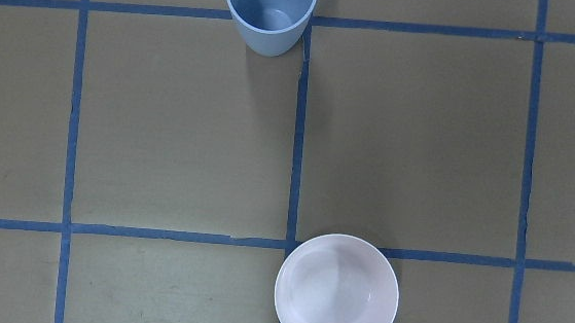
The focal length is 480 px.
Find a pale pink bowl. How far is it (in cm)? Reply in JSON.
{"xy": [336, 295], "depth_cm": 49.7}
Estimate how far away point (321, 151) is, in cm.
50.0
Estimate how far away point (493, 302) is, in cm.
49.4
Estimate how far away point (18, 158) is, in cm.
50.9
